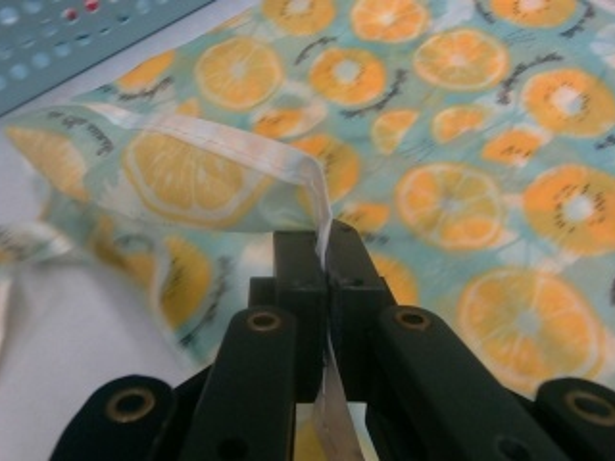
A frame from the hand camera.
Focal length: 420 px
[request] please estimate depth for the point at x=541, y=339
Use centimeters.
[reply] Its depth is about 17.6 centimeters.
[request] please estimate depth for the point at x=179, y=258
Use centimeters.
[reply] Its depth is about 19.4 centimeters.
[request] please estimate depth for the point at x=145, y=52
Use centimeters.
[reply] Its depth is about 27.3 centimeters.
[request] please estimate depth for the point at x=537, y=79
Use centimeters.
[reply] Its depth is about 24.0 centimeters.
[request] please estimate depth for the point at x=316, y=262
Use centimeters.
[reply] Its depth is about 9.4 centimeters.
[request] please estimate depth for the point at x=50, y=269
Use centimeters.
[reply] Its depth is about 20.5 centimeters.
